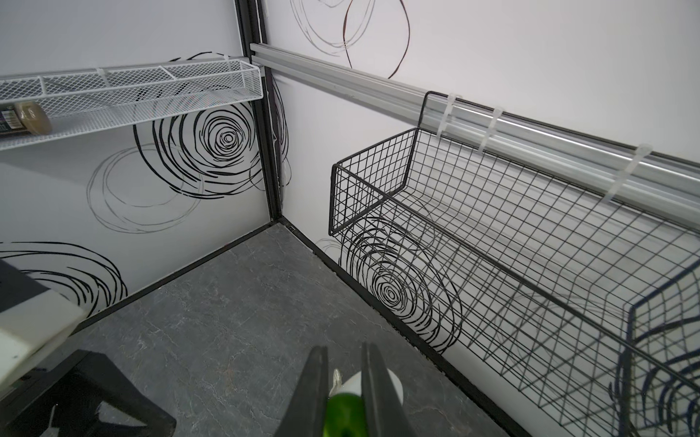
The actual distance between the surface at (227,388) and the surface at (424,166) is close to 47.5 centimeters.
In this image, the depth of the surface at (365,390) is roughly 6.8 centimeters.
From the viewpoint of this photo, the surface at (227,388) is 42.7 centimeters away.
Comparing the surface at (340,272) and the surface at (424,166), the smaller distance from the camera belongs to the surface at (424,166).
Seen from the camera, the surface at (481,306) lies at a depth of 41.5 centimeters.
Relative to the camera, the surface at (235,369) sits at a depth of 44.9 centimeters.
